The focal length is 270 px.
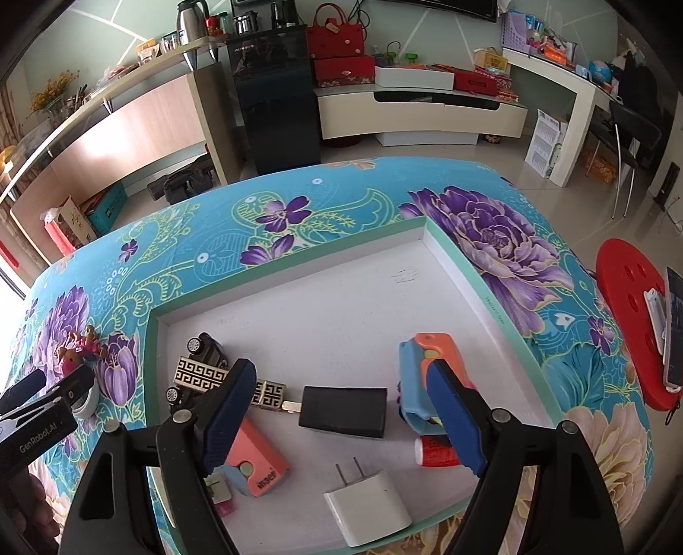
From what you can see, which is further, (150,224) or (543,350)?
(150,224)

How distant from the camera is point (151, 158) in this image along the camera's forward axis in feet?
3.514

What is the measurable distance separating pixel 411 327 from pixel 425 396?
8.8 cm

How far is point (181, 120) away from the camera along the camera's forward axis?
981 mm

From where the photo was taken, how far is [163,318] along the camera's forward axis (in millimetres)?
219

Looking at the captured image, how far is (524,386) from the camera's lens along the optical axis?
160 millimetres

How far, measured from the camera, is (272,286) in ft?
0.804

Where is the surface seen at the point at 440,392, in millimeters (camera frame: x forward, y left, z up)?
(87, -37, -42)

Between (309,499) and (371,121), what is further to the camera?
(371,121)

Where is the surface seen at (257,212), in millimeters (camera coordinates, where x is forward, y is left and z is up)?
(313, 105, 82)

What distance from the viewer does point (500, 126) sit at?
4.014 feet

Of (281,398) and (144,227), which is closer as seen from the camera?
(281,398)

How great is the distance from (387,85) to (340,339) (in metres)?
1.327

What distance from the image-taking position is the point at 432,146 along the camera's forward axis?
1.342m

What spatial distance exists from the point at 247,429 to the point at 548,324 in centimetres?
27.2

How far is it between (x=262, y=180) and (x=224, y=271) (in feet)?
0.541

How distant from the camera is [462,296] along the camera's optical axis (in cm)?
22.4
